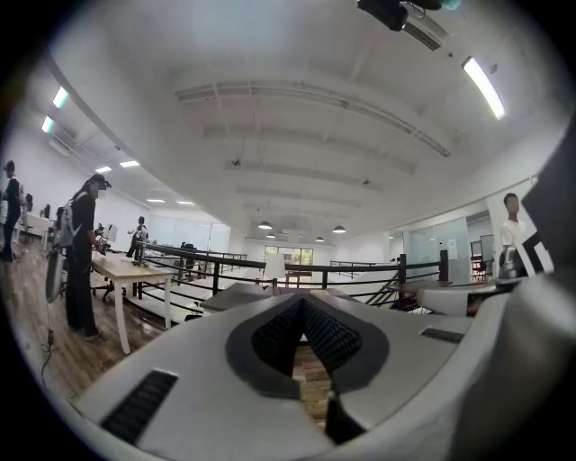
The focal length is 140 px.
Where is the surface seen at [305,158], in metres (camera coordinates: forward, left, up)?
(3.524, -0.340, 1.943)

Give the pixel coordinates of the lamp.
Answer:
(275, 269)

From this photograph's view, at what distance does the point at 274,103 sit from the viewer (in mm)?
1971

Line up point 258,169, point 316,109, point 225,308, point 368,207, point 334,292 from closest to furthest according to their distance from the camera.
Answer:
point 225,308 → point 334,292 → point 316,109 → point 258,169 → point 368,207

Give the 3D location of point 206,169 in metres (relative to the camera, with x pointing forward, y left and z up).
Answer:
(3.228, 2.412, 1.642)

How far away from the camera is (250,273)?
7.487 meters

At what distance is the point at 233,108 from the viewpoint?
199.8 cm

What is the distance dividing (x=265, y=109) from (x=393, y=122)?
8.046ft

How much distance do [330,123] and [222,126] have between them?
2.336 meters

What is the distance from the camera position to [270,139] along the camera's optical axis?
2714 mm

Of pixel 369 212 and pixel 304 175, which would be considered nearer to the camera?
pixel 304 175

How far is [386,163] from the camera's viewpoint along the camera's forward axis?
9.791ft

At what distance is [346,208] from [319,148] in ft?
12.415

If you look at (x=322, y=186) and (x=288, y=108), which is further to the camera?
(x=322, y=186)

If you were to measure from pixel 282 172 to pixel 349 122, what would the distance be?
7.824ft

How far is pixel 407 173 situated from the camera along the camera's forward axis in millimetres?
3118

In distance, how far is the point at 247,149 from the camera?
3.152 metres

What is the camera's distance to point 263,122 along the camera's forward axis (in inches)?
93.49
